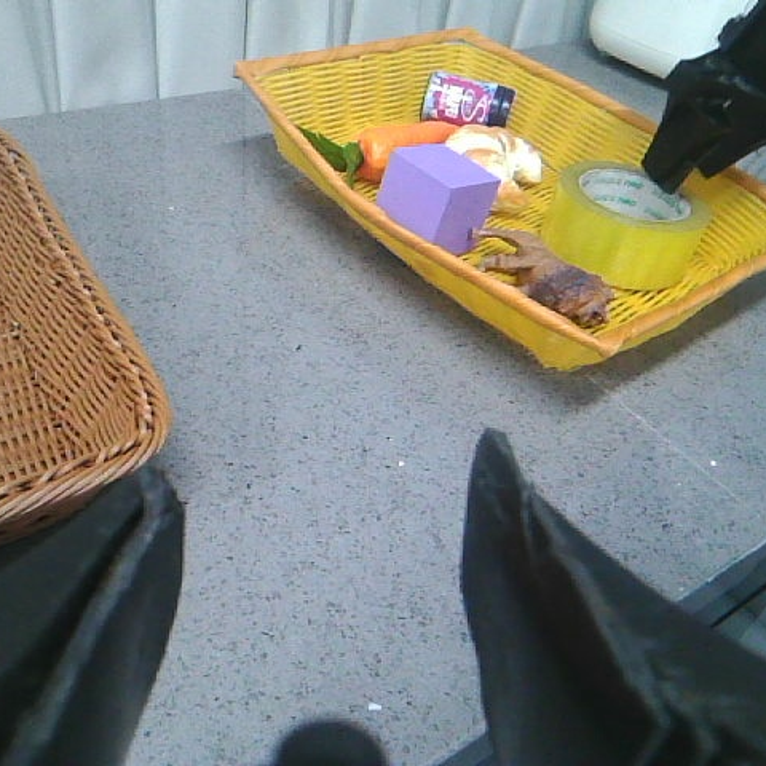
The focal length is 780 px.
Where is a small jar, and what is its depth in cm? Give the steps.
Location: (457, 99)
Endpoints: (425, 94), (509, 106)
Span in the image = sqrt((509 - 425)^2 + (106 - 94)^2) = 85 px
Actual span: about 7.5 cm
Depth = focal length * actual span / span in the image = 780 * 7.5 / 85 = 68.8 cm
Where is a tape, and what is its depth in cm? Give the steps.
Location: (613, 224)
Endpoints: (556, 192), (690, 259)
Span in the image = sqrt((690 - 556)^2 + (259 - 192)^2) = 150 px
Actual span: about 10.6 cm
Depth = focal length * actual span / span in the image = 780 * 10.6 / 150 = 55.1 cm
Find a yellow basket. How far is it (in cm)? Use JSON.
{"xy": [335, 91], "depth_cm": 69.1}
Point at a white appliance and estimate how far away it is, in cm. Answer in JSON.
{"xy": [648, 32], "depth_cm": 90.3}
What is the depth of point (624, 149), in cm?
67.0
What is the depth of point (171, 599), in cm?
10.8
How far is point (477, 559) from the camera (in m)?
0.110
